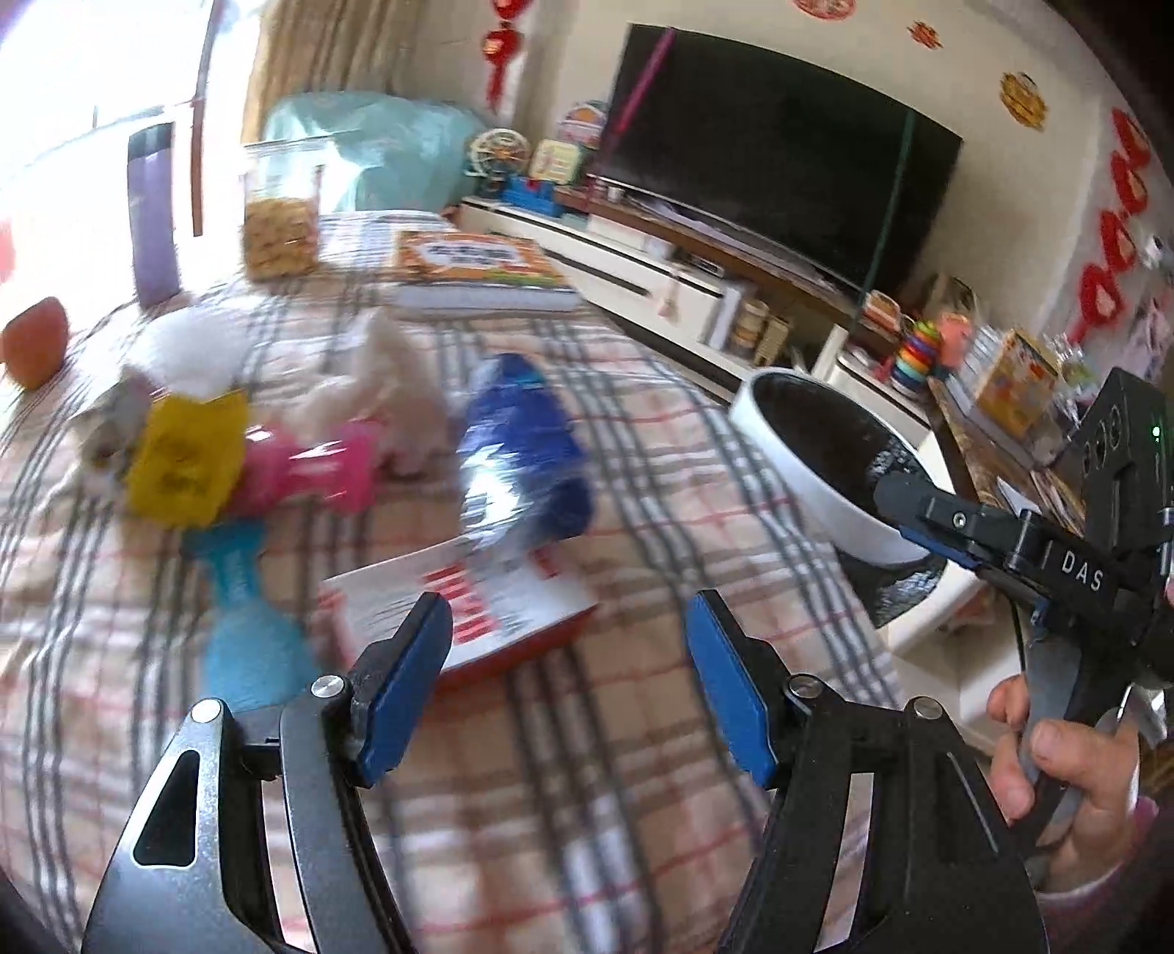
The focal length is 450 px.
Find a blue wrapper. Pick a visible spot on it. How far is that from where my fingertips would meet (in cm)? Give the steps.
Where the fingertips would meet: pixel (564, 601), depth ~ 13.1 cm
Blue wrapper: pixel (523, 465), depth ~ 14.3 cm
Ahead = object depth - fingertip depth = 14.3 - 13.1 = 1.2 cm
Right of the fingertips ~ -1.3 cm
Down from the fingertips ~ -4.0 cm
Distance = sqrt(ahead**2 + right**2 + down**2) = sqrt(1.2**2 + (-1.3)**2 + (-4.0)**2) = 4.4 cm
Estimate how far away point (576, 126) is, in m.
1.48
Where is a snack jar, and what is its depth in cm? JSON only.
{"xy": [283, 173], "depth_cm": 29.2}
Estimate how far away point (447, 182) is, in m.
1.52
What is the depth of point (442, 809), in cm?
11.4
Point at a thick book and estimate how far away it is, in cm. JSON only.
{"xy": [442, 269], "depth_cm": 35.7}
